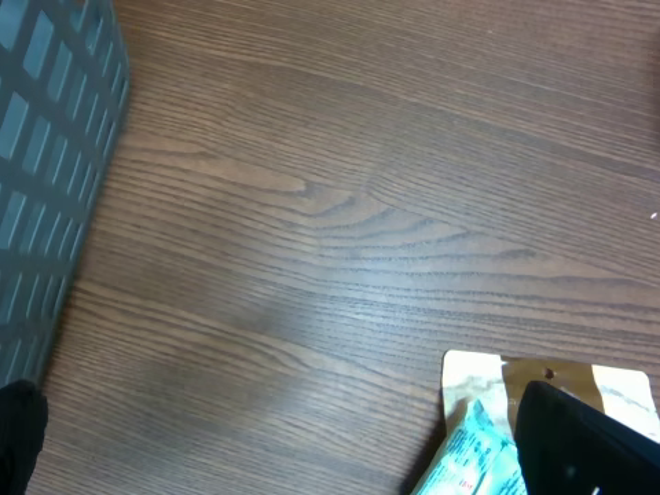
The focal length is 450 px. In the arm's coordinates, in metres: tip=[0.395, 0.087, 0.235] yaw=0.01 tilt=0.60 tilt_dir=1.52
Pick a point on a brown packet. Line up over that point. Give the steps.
Brown packet: pixel (487, 377)
Spot straight below the gripper: (260, 339)
Gap right in the picture ≈ 0.173 m
Gap up in the picture ≈ -0.028 m
Picture right, in the arm's axes = (cos(yaw), sin(yaw)) = (cos(0.01), sin(0.01)) = (1.000, 0.010)
Picture up, in the arm's axes = (-sin(yaw), cos(yaw)) = (-0.010, 1.000)
Move = gap right × picture right + gap up × picture up = 0.173 × (1.000, 0.010) + (-0.028) × (-0.010, 1.000) = (0.173, -0.026) m
Target = tip + move = (0.395, 0.087) + (0.173, -0.026) = (0.568, 0.061) m
Length of the move = √(0.173² + (-0.026)²) = 0.175 m
Lined up already (within 0.02 m)? 0.175 ≥ 0.02, so no
